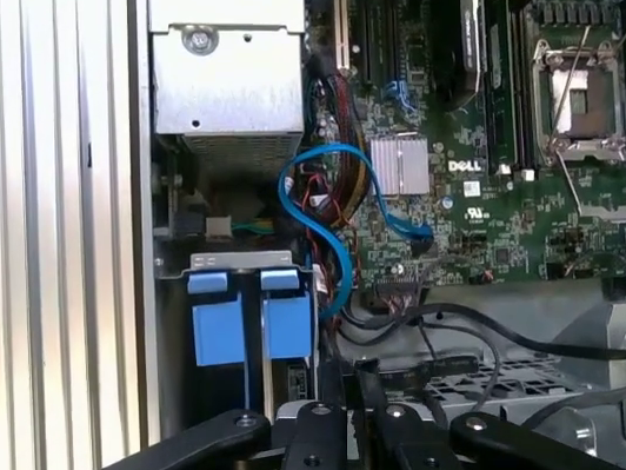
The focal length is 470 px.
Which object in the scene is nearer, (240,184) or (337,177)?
(337,177)

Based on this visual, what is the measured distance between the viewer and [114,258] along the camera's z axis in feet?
1.125

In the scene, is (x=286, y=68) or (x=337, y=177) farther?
(x=337, y=177)

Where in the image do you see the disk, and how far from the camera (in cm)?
(288, 325), 20.3 cm

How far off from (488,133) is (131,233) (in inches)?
11.09

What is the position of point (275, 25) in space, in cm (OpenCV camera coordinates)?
(-1.6, -8.9, 19.8)

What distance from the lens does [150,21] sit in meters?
0.189

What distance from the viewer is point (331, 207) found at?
0.290 meters

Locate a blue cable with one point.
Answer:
(334,247)

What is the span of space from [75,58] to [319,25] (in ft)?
0.603

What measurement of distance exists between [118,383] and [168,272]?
18.0 centimetres

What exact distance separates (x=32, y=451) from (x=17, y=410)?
0.102ft

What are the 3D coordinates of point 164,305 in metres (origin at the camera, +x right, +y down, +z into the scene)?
(-0.064, 0.030, 0.199)

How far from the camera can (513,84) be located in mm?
359

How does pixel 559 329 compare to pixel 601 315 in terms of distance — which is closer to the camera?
pixel 601 315

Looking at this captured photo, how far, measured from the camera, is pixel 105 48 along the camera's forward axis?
349 millimetres

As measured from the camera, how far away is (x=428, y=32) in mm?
359

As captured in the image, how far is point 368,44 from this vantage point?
34.9cm

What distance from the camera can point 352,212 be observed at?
0.294m
